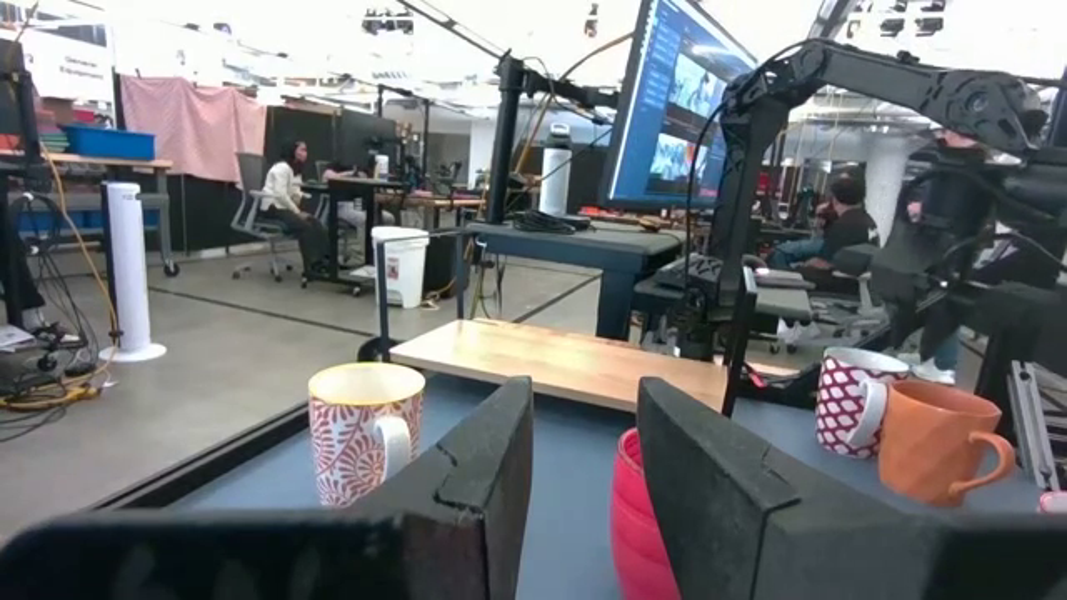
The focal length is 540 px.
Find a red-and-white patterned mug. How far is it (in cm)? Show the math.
Position in the image: (846, 434)
Edges: (844, 453), (869, 351)
Span in the image = √((869 − 844)² + (453 − 351)²) = 105 px
Real span ≈ 11.6 cm
Depth = focal length × real span ÷ span in the image = 540 × 11.6 ÷ 105 = 59.7 cm
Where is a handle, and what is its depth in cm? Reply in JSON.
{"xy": [1006, 452], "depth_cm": 46.5}
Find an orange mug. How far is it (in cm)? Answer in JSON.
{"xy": [939, 422], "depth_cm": 48.8}
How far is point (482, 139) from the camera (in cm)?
533.2
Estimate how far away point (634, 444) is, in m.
0.368
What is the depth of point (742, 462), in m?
0.070
